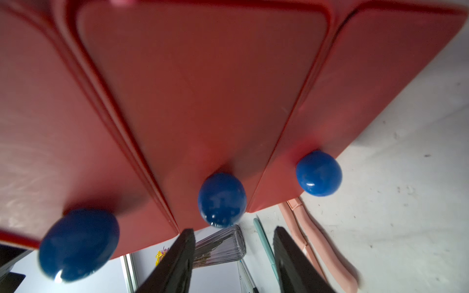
Left or right: which way must the jaws travel to line up with the top round blue knob seen at [318, 168]?
Answer:
right
In the tool frame, what's the up-or-down component of the offset to the top round blue knob seen at [318, 168] from the tool axis?
Answer:
up: 2.3 cm
